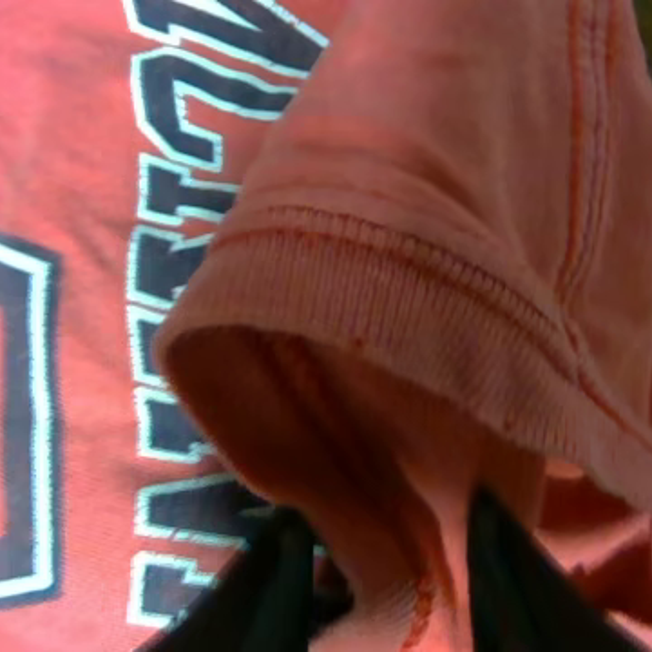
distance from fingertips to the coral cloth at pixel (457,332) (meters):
0.040
